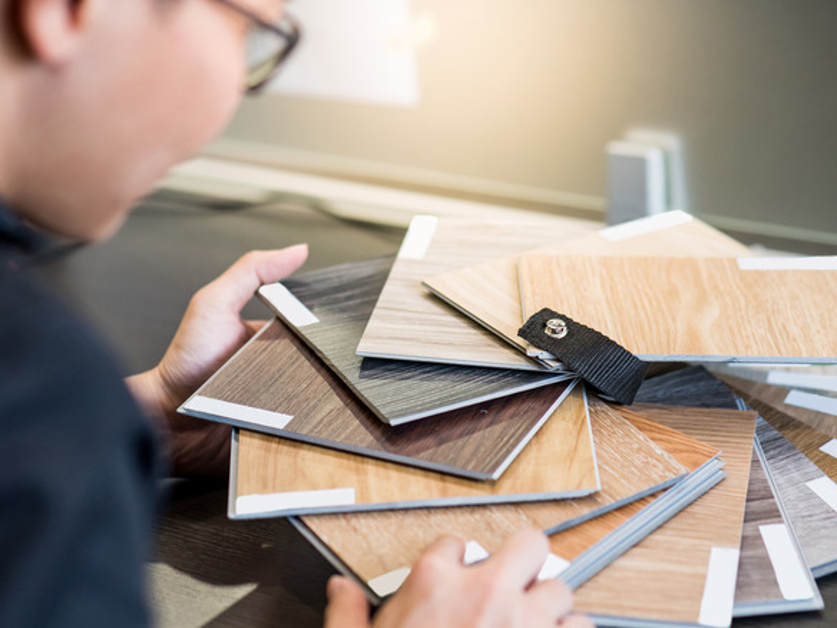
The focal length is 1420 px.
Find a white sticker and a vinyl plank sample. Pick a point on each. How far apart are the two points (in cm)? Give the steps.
White sticker: pixel (295, 501), depth ≈ 68.4 cm
Vinyl plank sample: pixel (496, 524), depth ≈ 67.5 cm
Offset in the image plane ≈ 9.6 cm
Depth offset = 68.4 − 67.5 = 0.9 cm
Total distance = √(offset in the image plane² + depth offset²) = √(9.6² + 0.9²) = 9.6 cm
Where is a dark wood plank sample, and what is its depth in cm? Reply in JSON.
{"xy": [350, 423], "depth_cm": 72.3}
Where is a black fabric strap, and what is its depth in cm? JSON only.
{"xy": [586, 353], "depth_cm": 72.9}
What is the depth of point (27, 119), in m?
0.547
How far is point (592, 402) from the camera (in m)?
0.754
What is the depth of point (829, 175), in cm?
102.7
